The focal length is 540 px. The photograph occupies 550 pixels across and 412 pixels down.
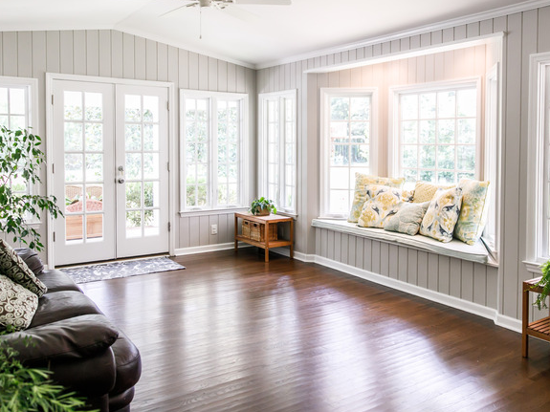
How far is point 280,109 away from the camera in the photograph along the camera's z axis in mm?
6801

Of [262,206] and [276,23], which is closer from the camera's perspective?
[276,23]

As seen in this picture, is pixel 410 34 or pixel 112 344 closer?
pixel 112 344

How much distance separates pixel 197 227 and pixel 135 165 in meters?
1.12

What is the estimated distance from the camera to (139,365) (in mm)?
2462

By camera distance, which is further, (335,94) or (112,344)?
(335,94)

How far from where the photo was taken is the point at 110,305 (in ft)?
15.3

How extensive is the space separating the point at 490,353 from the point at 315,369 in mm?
1193

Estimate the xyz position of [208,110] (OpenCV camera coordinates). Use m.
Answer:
(-0.85, -1.21, 6.91)

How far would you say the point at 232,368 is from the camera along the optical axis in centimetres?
332

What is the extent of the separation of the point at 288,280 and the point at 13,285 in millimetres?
3064

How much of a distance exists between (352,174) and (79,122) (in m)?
3.09

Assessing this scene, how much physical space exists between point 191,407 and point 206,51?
16.3ft

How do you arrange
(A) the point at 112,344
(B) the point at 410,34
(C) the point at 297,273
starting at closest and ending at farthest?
1. (A) the point at 112,344
2. (B) the point at 410,34
3. (C) the point at 297,273

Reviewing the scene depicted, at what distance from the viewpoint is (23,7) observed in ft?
15.8

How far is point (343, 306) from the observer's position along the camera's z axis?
15.1 feet

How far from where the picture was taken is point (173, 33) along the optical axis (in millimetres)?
6225

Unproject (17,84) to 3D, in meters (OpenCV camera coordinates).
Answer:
(-2.63, -1.24, 5.63)

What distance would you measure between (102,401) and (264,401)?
95 cm

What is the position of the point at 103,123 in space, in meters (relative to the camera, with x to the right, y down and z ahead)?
(-1.92, -0.92, 6.15)

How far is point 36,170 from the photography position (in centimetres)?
572

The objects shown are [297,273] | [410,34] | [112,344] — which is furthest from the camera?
[297,273]

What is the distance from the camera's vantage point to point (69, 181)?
599cm
